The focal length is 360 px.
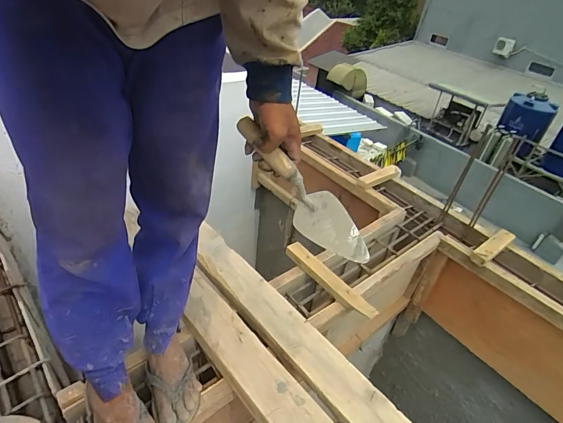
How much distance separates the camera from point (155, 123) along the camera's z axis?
536mm

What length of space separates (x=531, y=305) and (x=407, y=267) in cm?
40.7

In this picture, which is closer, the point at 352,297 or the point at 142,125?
the point at 142,125

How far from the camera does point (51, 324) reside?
1.929 ft

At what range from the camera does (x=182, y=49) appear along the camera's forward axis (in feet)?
1.661

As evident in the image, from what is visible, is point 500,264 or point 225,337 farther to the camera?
point 500,264

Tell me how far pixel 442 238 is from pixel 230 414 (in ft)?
3.135

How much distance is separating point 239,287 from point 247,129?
566 millimetres

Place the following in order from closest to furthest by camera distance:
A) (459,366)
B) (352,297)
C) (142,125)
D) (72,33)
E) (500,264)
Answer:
(72,33) < (142,125) < (352,297) < (500,264) < (459,366)

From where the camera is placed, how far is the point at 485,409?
151.7 centimetres

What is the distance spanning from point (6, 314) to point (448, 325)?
158.0cm

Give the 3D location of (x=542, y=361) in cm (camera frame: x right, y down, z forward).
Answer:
(89.5, 51.4, 122.8)

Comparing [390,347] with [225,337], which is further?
[390,347]

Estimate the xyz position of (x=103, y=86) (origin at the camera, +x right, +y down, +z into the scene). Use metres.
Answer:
(-0.225, -0.158, 0.453)

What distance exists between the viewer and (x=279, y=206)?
2.279 m

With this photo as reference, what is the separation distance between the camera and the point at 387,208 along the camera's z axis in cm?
149.1

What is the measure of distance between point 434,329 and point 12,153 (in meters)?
1.905

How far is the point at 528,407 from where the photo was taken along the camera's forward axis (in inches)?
54.43

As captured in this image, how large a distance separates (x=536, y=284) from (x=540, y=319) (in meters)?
0.141

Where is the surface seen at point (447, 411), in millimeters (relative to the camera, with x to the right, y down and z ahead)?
(774, 935, 1672)

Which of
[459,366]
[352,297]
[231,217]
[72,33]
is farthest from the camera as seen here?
[231,217]

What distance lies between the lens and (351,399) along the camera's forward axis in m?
0.782

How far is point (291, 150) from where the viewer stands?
0.554 metres
